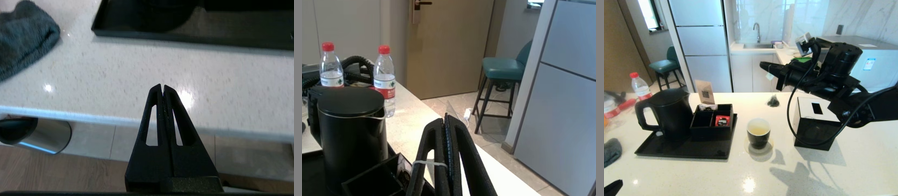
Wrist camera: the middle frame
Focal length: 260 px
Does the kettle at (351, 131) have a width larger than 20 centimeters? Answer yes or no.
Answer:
no
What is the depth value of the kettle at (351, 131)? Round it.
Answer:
45 centimeters
